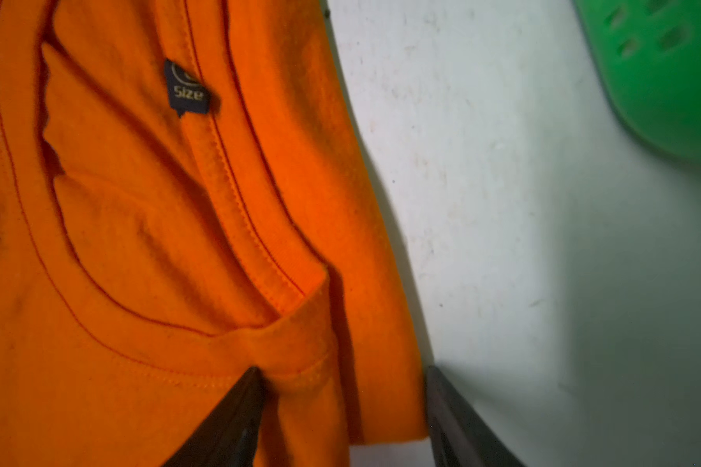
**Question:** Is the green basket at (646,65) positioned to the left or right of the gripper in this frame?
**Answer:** right

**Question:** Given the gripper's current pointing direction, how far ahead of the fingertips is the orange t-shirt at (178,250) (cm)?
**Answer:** roughly 2.1 cm

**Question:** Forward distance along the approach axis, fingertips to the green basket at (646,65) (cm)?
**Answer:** roughly 1.0 cm

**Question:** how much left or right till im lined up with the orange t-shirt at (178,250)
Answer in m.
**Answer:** left by 0.061 m

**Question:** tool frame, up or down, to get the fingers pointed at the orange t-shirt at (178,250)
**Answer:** up

